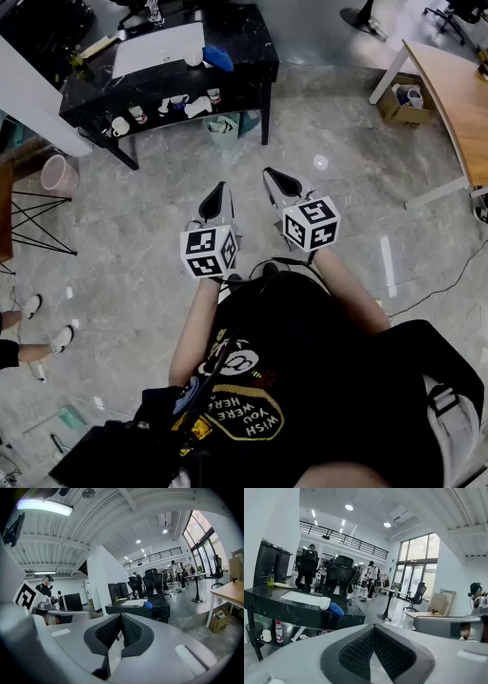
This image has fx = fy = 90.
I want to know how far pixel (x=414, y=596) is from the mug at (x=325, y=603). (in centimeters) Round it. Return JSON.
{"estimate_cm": 340}
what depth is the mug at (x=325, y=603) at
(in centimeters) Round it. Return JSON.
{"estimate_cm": 68}
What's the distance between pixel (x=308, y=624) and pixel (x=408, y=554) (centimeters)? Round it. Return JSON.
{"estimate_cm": 674}
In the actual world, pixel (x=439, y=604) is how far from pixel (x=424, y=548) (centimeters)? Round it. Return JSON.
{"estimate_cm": 346}
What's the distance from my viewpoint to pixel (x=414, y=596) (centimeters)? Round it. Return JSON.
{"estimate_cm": 330}
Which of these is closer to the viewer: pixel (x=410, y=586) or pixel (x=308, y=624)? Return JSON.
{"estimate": "pixel (x=308, y=624)"}
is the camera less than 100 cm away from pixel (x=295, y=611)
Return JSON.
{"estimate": true}
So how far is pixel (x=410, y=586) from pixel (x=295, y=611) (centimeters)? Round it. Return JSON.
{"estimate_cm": 581}
